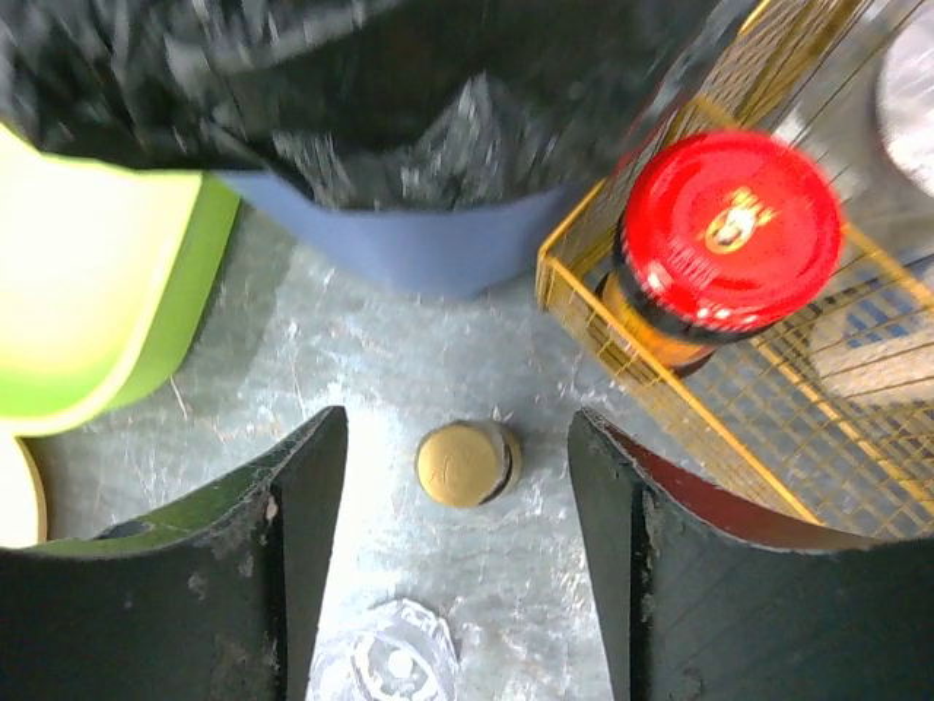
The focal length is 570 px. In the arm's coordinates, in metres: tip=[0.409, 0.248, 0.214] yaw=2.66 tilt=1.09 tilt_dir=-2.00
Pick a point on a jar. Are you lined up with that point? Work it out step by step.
Jar: pixel (727, 241)
Where the gripper would land, going straight down: (472, 433)
Offset right in the image ≈ 0.082 m
Offset up in the image ≈ 0.055 m
Image right, in the arm's axes = (cos(yaw), sin(yaw)) = (cos(2.66), sin(2.66)) = (-0.886, 0.463)
Image up, in the arm's axes = (-sin(yaw), cos(yaw)) = (-0.463, -0.886)
Move = offset right × image right + offset up × image up = 0.082 × (-0.886, 0.463) + 0.055 × (-0.463, -0.886) = (-0.098, -0.011) m
Target = tip + move = (0.409, 0.248) + (-0.098, -0.011) = (0.311, 0.237) m
Distance to move = √((-0.098)² + (-0.011)²) = 0.099 m
Lined up (within 0.02 m)? 0.099 ≥ 0.02, so no
